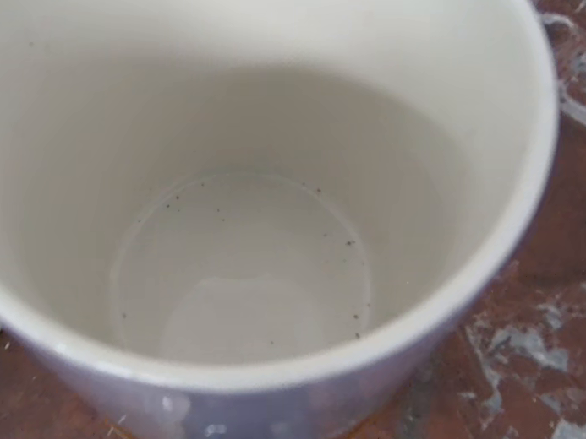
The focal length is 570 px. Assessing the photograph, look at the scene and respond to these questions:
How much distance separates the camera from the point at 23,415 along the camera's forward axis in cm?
16.5

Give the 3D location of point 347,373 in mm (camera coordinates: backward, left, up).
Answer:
(-60, -5, -15)

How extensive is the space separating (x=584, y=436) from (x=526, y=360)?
0.025 metres

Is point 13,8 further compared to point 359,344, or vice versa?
point 13,8

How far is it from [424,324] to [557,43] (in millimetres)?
163

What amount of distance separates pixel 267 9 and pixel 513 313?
0.117 meters

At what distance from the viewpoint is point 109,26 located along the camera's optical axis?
10.1 centimetres

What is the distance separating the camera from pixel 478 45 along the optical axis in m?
0.088

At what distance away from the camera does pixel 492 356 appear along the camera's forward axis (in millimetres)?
175

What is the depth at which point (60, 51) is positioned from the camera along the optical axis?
0.095 meters

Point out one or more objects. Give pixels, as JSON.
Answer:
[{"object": "lavender mug", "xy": [227, 148]}]

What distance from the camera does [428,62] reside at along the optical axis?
99mm

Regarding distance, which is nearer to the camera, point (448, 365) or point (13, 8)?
point (13, 8)

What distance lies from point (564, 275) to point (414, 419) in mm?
61

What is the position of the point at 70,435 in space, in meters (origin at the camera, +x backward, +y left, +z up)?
(-0.165, 0.066, -0.059)

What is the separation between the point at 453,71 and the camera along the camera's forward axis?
9.4 cm

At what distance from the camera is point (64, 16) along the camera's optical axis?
0.306 feet
